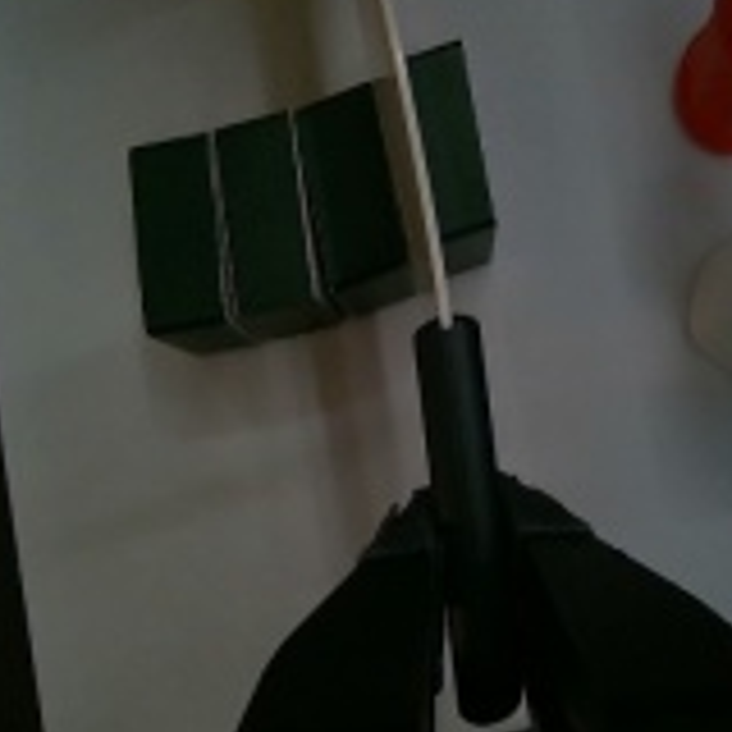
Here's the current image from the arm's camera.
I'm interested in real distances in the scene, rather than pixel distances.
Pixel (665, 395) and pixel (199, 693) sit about 6.1 inches from each other.
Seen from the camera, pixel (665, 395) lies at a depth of 8.2 inches.
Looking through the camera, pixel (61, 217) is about 9.2 inches away.
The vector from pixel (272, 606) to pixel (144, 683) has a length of 1.6 inches.
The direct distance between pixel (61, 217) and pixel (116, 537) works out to 3.0 inches.
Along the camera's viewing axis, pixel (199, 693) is 8.4 inches out.
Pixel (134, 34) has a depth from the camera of 9.3 inches.
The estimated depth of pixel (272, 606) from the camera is 8.4 inches.
